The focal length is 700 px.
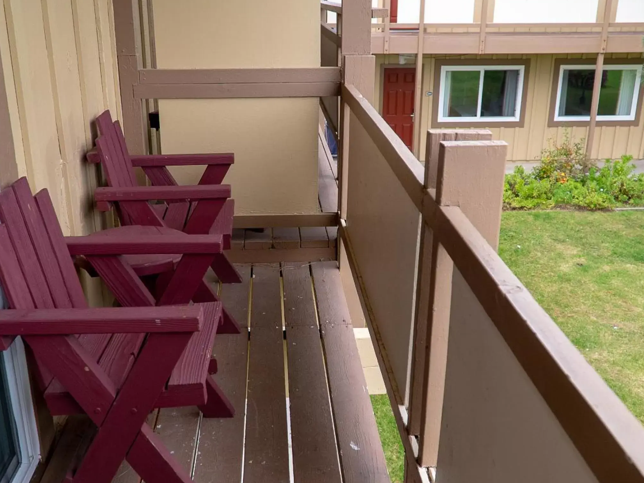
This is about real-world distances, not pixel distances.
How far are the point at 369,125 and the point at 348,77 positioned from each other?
1.09 m

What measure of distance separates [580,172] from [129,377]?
12.6 metres

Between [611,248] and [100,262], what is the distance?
938 cm

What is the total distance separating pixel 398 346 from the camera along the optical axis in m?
2.21

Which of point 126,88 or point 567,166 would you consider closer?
point 126,88

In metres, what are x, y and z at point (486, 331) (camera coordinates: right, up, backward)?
(0.31, -0.17, -1.32)

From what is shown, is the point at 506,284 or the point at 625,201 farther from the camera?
the point at 625,201

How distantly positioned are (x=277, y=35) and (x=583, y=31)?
1088cm

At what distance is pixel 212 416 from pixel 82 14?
1.79 metres

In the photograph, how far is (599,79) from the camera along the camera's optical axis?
13139 millimetres

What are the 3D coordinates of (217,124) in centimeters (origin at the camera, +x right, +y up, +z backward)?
(-61, 68, -404)

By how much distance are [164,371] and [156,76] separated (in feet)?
8.08

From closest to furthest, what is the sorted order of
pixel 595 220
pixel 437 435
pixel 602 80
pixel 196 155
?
pixel 437 435 → pixel 196 155 → pixel 595 220 → pixel 602 80

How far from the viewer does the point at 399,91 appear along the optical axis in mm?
14555

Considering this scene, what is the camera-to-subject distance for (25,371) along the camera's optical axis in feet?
6.94

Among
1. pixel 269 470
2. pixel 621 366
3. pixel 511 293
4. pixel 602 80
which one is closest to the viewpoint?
pixel 511 293

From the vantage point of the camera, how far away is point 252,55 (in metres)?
4.04

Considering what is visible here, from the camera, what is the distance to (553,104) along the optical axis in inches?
571

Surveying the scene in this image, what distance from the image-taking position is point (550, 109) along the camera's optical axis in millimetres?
14532

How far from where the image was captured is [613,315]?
8576 mm

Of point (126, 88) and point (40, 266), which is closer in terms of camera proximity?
point (40, 266)

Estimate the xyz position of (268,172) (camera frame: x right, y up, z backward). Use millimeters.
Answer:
(-322, 416, -4192)

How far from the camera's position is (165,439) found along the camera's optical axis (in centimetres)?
244
